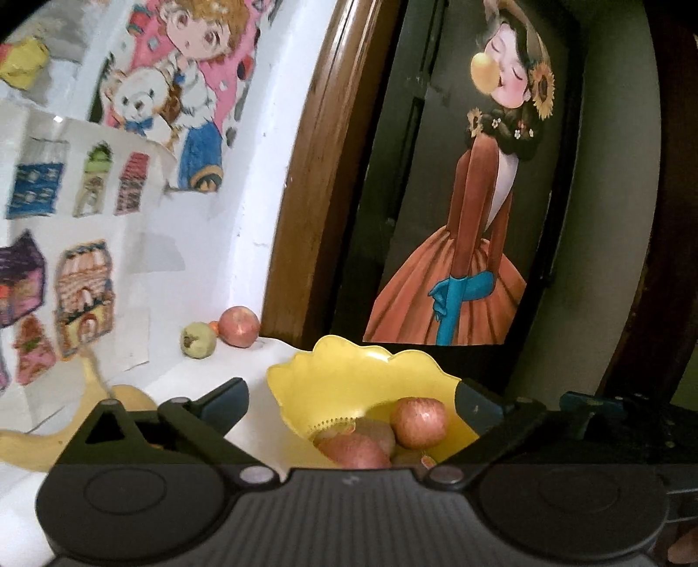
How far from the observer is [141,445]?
0.203 feet

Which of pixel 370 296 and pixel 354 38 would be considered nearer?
pixel 354 38

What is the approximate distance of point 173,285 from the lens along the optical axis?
1.221ft

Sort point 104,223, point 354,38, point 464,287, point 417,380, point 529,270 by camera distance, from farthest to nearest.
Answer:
point 529,270 → point 464,287 → point 354,38 → point 417,380 → point 104,223

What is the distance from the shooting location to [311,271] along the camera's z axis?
0.52 m

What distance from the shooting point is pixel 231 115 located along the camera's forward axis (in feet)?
1.21

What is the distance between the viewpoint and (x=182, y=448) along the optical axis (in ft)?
0.24

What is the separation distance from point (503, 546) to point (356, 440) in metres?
0.23

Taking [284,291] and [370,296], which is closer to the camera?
[284,291]

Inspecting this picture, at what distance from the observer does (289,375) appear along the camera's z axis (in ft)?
0.94

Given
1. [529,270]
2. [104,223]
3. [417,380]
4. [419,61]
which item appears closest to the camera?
[104,223]

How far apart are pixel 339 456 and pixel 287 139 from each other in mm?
463

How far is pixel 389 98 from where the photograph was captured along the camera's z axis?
62.9 cm

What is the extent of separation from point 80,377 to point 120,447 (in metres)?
0.27

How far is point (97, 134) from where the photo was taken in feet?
0.58

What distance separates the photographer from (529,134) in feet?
2.67

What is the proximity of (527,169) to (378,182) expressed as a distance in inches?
21.22

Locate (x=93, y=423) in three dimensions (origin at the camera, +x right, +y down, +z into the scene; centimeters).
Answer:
(-7.5, 3.5, 6.6)

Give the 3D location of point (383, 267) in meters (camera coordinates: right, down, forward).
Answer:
(0.077, -0.084, 0.779)

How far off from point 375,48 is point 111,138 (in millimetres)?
497

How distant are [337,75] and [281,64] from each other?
9.9cm

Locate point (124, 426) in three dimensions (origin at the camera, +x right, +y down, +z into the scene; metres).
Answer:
(-0.063, 0.035, 0.069)

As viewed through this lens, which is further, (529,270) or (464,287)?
(529,270)
